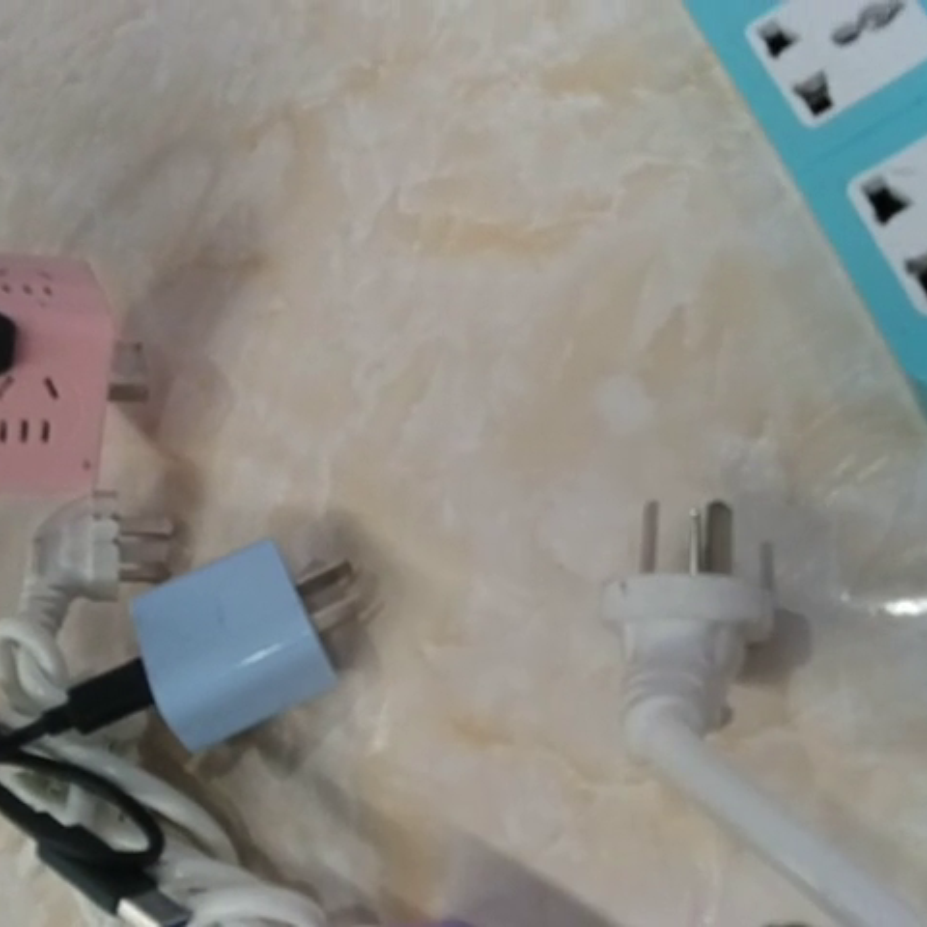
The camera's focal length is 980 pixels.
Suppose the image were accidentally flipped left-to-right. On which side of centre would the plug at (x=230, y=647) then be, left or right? right
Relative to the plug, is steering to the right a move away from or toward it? away from
